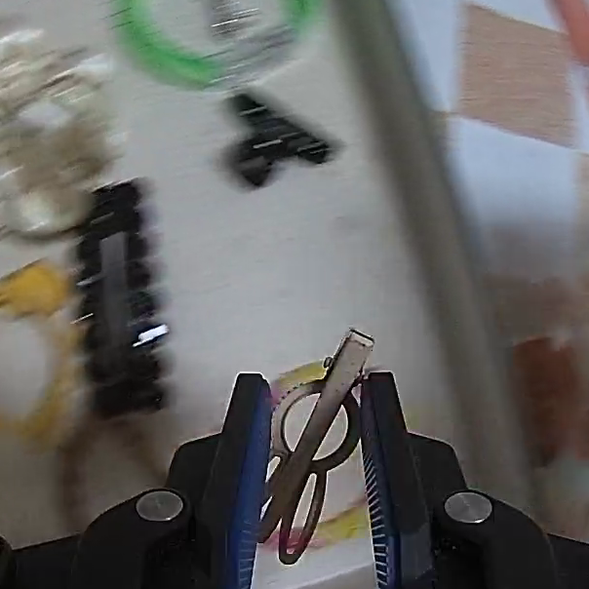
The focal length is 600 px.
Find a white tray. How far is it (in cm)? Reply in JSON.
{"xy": [408, 116], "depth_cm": 22.3}
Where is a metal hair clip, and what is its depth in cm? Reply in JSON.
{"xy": [320, 430], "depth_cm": 12.7}
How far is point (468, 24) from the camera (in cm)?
27.1
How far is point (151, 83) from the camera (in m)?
0.224
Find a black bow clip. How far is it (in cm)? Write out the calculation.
Location: (270, 142)
Edges: (244, 186), (290, 115)
Size in pixels = √((290 - 244)² + (186 - 115)²) = 85 px
Real size ≈ 3.1 cm
Depth = focal length × real size / size in pixels = 600 × 3.1 / 85 = 21.9 cm
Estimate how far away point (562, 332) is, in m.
0.238
